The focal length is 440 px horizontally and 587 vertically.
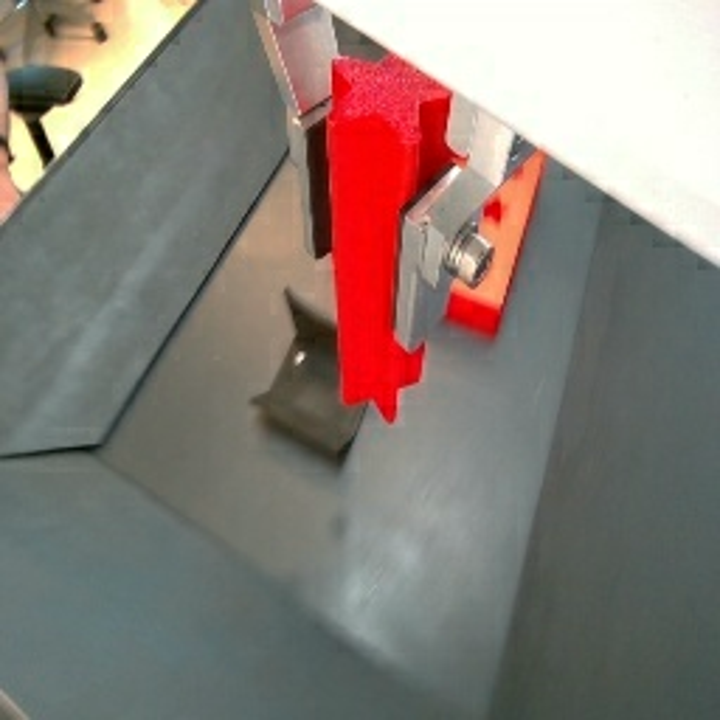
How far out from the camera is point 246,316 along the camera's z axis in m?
0.611

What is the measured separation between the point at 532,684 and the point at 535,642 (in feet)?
0.087

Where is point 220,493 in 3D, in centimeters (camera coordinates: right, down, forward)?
(-15.2, 11.7, 50.9)

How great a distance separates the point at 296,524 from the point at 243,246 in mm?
339

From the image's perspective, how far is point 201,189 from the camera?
65.3 cm

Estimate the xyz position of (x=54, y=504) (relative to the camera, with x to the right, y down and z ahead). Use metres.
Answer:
(-0.311, 0.114, 0.456)

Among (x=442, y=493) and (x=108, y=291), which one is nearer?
(x=442, y=493)

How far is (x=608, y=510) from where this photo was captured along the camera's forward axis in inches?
15.29

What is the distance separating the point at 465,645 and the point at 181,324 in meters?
0.470

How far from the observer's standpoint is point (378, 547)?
0.464m

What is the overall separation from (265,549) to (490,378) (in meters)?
0.300

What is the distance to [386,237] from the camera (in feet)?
0.410

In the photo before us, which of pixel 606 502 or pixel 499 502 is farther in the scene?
pixel 499 502

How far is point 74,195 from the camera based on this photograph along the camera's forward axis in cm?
56.4

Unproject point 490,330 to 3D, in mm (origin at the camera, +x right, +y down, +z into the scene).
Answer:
(172, -27, 543)

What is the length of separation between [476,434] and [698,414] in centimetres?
20.4

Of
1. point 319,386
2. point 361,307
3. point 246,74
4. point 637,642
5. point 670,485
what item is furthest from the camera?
point 246,74

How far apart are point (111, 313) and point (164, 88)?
0.266m

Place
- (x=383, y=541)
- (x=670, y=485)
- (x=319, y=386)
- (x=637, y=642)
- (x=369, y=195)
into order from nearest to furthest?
(x=369, y=195) → (x=637, y=642) → (x=670, y=485) → (x=383, y=541) → (x=319, y=386)

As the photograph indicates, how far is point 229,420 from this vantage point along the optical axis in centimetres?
54.7

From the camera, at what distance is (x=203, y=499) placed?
0.509 metres

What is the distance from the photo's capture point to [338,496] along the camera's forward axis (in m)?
0.492

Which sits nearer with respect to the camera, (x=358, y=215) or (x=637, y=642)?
(x=358, y=215)
